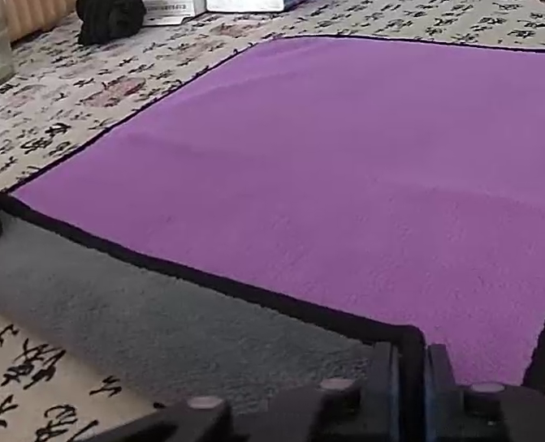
Question: How much more distant than the spot at pixel (55, 380) is the spot at pixel (92, 257)?
a: 82 millimeters
b: 20 millimeters
c: 41 millimeters
d: 10 millimeters
Answer: c

Question: Is the spot at pixel (10, 338) nearer to the point the photo was taken from than the spot at pixel (17, 225)?
a: No
b: Yes
Answer: b

Question: Who's closer to the camera, the spot at pixel (496, 56) or the grey underside @ (123, 314)?
a: the spot at pixel (496, 56)
b: the grey underside @ (123, 314)
Answer: b

